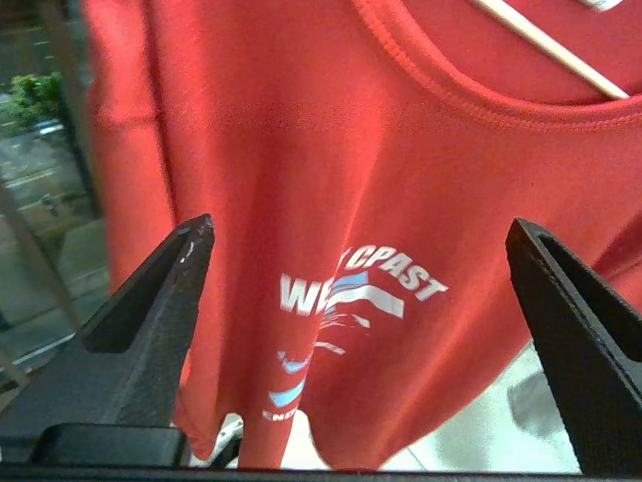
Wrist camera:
Estimate the camera's range to point [639, 283].

About 312 mm

Camera-to-point [578, 223] range?

About 281 mm

How far into the scene is point [620, 284], counting from the camera?

About 310 mm

From where this photo was taken, how far away is point [588, 225]?

About 284 mm

